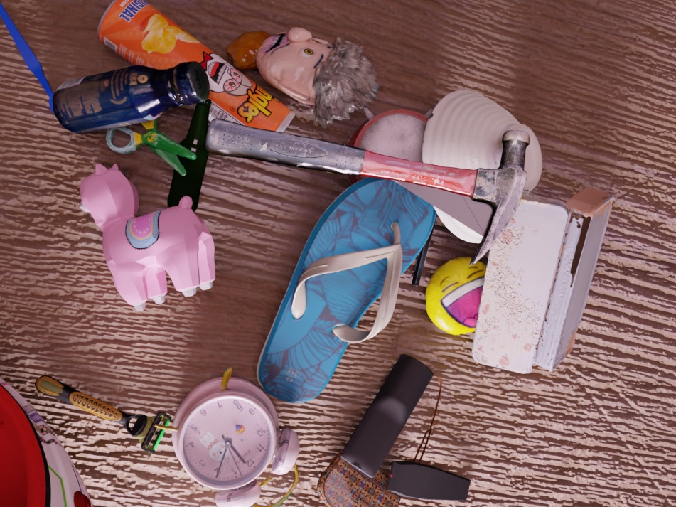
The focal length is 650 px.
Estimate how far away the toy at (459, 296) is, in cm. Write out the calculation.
Opposite edges: (455, 258), (455, 335)
Physical size across the view ≈ 9.2 cm
Size in pixels = 335 - 258 = 77 px
Distance from the camera = focal length · physical size / size in pixels = 650 · 9.2 / 77 = 77.7 cm
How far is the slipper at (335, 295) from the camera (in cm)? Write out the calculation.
Opposite edges: (403, 187), (263, 387)
Physical size across the view ≈ 26.5 cm
Size in pixels = √((403 - 263)² + (387 - 187)²) = 244 px
Distance from the camera = focal length · physical size / size in pixels = 650 · 26.5 / 244 = 70.6 cm
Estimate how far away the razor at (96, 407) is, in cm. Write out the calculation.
Opposite edges: (40, 376), (159, 442)
Physical size across the view ≈ 14.7 cm
Size in pixels = √((159 - 40)² + (442 - 376)²) = 136 px
Distance from the camera = focal length · physical size / size in pixels = 650 · 14.7 / 136 = 70.3 cm
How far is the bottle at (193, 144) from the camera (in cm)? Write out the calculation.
Opposite edges: (199, 102), (177, 205)
Physical size across the view ≈ 11.1 cm
Size in pixels = √((199 - 177)² + (205 - 102)²) = 105 px
Distance from the camera = focal length · physical size / size in pixels = 650 · 11.1 / 105 = 68.7 cm
